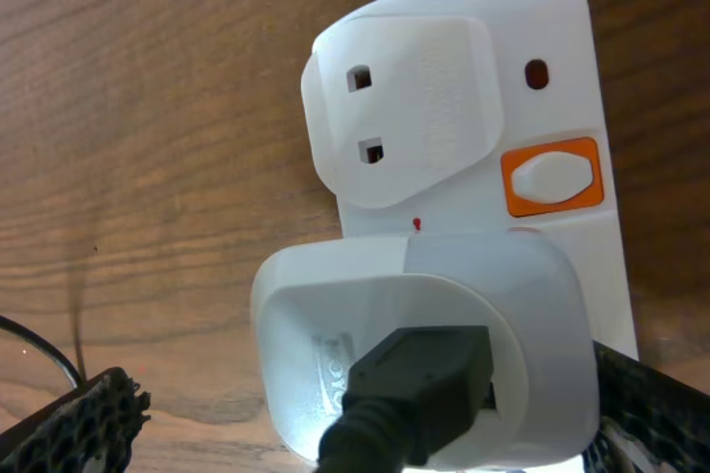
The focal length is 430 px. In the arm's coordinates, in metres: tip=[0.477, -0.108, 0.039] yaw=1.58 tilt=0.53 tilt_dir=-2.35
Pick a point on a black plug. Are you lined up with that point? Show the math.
Black plug: at (420, 380)
Spot straight below the gripper: (331, 390)
Offset right in the image ~ 0.026 m
Offset up in the image ~ 0.020 m
Image right, in the arm's axes = (cos(yaw), sin(yaw)) = (cos(1.58), sin(1.58)) = (-0.009, 1.000)
Image up, in the arm's axes = (-sin(yaw), cos(yaw)) = (-1.000, -0.009)
Move = offset right * image right + offset up * image up = 0.026 * (-0.009, 1.000) + 0.020 * (-1.000, -0.009) = (-0.020, 0.026) m
Target = tip + move = (0.477, -0.108) + (-0.020, 0.026) = (0.457, -0.082) m
Length of the move = sqrt((-0.020)**2 + 0.026**2) = 0.033 m
Lined up (within 0.02 m)? 0.033 >= 0.02, so no
